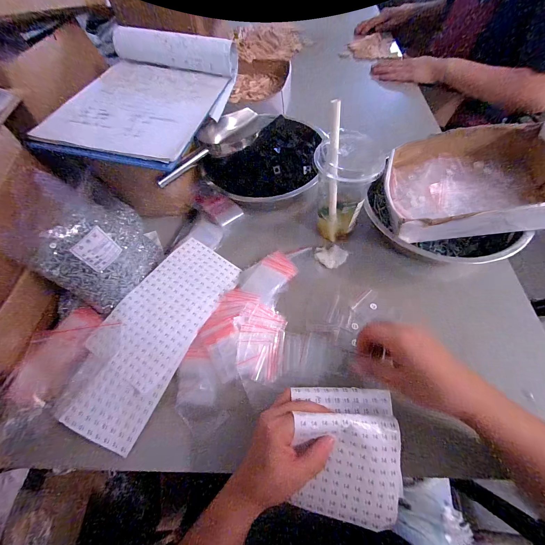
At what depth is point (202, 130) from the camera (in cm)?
48.1

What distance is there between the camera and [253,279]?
0.43 metres

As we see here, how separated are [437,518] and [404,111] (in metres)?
0.87

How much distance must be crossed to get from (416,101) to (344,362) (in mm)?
693

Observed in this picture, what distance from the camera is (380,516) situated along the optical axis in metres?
0.28

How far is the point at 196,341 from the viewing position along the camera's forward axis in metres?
0.37

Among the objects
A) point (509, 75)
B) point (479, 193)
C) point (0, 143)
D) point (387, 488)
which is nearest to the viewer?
point (387, 488)

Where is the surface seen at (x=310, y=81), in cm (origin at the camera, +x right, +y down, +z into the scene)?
(11.3, -56.8, 76.4)

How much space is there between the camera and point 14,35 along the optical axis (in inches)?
14.37

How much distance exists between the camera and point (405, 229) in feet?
1.32

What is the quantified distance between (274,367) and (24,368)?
338 mm

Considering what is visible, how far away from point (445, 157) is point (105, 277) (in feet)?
1.90

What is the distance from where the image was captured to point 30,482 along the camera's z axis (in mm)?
355

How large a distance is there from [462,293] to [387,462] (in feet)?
0.92

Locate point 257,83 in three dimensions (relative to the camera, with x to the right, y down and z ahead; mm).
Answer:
(-40, -492, 670)

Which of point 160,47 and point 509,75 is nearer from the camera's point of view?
point 160,47

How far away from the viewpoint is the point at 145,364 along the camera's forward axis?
0.36 metres

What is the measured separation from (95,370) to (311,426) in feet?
0.98

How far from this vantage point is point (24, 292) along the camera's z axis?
33.7 centimetres

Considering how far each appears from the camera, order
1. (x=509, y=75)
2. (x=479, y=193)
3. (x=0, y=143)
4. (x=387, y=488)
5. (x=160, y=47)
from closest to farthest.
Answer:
(x=387, y=488)
(x=0, y=143)
(x=479, y=193)
(x=160, y=47)
(x=509, y=75)

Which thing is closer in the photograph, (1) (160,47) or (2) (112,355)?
(2) (112,355)

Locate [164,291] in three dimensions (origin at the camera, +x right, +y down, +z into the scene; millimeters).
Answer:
(-170, 29, 405)

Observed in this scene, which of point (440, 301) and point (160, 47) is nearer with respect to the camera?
point (440, 301)
